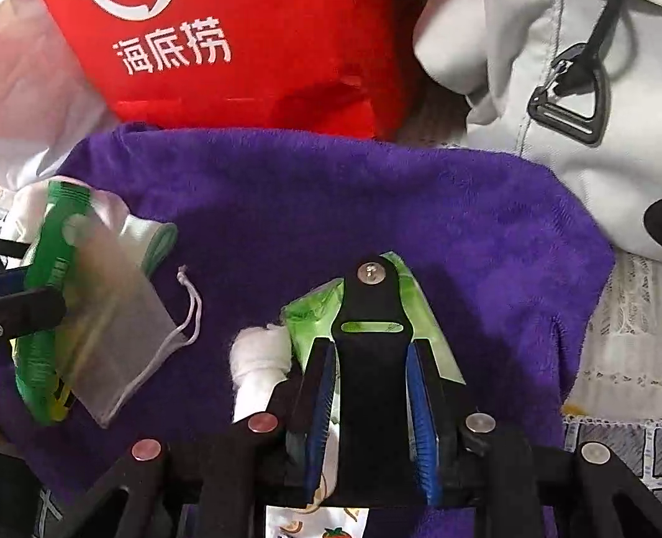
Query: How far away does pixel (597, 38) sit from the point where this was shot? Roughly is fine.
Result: 9 centimeters
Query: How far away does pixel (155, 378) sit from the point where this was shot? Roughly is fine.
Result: 17 centimeters
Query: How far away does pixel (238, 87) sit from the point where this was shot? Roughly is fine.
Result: 18 centimeters
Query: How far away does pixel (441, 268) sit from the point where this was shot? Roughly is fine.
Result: 16 centimeters
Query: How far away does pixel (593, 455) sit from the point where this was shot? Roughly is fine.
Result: 6 centimeters
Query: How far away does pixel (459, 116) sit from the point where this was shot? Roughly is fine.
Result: 22 centimeters
